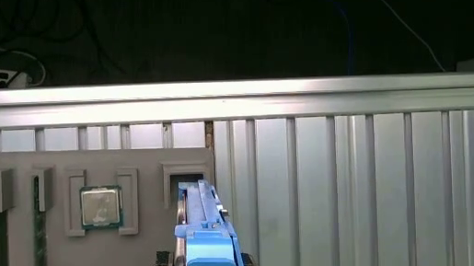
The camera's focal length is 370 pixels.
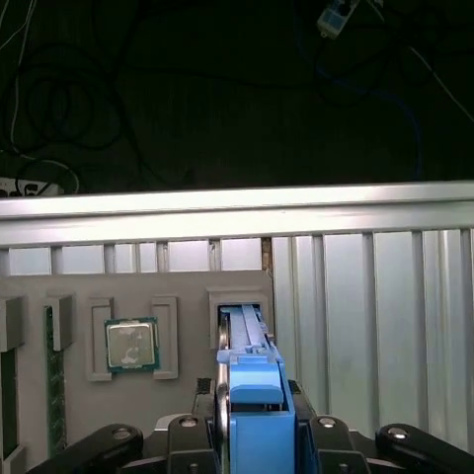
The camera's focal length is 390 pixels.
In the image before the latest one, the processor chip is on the left.
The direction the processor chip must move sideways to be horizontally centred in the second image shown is right.
